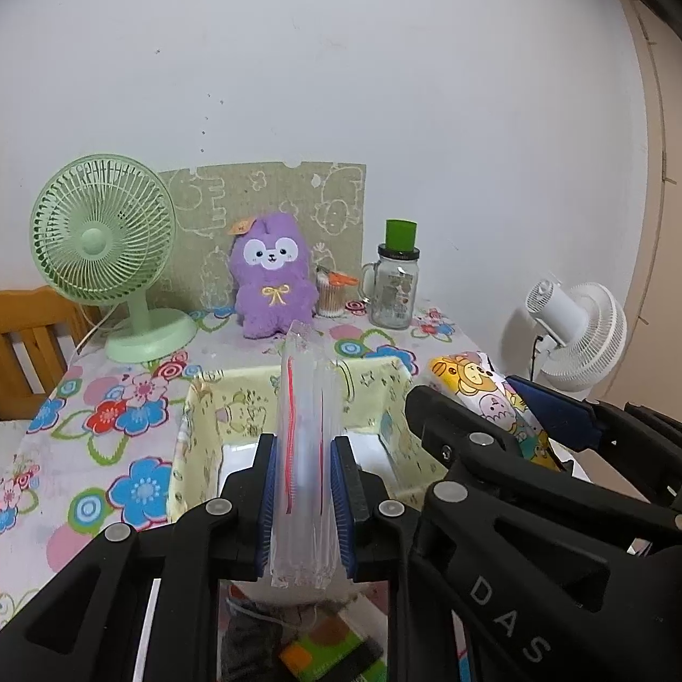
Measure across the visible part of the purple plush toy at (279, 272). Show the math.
Real size ≈ 13.0 cm
Edge pixels: (235, 283), (309, 266)
Size in pixels = √((309 - 235)² + (283 - 266)²) = 76 px
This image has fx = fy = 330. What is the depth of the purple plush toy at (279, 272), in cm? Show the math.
Distance from the camera = focal length × real size / size in pixels = 330 × 13.0 / 76 = 56.4 cm
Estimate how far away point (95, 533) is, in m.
0.239
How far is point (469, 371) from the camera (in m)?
0.113
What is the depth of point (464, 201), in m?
0.602
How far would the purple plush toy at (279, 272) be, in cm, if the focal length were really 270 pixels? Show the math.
Distance from the camera = focal length × real size / size in pixels = 270 × 13.0 / 76 = 46.2 cm
